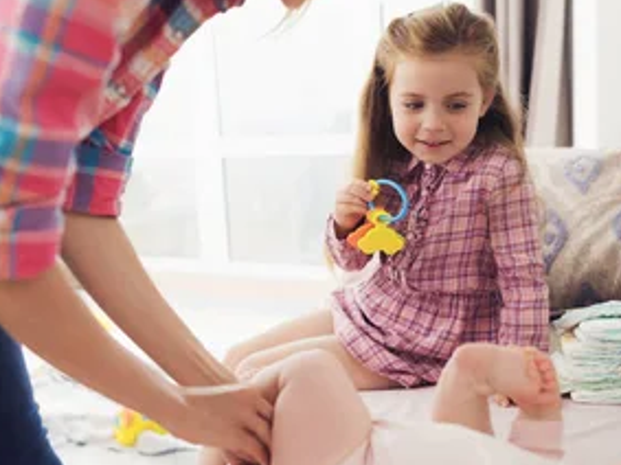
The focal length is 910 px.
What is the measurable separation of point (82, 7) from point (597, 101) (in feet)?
8.00

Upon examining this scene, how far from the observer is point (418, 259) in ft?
5.83

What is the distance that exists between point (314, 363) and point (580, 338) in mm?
682

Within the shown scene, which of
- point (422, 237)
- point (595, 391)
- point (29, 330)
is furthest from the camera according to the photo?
point (422, 237)

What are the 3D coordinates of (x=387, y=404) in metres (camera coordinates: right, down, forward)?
(0.13, 0.29, 1.52)

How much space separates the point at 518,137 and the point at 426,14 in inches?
12.7

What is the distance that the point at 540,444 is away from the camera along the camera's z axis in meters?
1.28

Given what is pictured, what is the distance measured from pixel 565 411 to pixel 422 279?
429 millimetres

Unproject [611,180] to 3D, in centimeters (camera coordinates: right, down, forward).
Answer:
(64, -11, 195)

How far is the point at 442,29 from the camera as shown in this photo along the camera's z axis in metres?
1.73

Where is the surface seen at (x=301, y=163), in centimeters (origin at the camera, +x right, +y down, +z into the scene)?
(-5, -34, 448)

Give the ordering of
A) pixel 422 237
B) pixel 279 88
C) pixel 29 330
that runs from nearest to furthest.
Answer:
1. pixel 29 330
2. pixel 422 237
3. pixel 279 88

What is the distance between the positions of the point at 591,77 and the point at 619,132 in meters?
0.20

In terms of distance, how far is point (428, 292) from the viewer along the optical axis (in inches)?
69.6

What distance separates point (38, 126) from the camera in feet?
2.02

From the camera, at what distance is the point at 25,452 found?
96 cm

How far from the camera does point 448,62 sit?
1.70 metres

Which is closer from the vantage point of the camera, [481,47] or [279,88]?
[481,47]

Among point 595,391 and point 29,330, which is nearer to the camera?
point 29,330

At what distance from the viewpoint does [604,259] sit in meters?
1.83

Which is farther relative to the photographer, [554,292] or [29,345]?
[554,292]

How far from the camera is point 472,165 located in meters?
1.77

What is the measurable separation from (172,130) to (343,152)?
968 mm
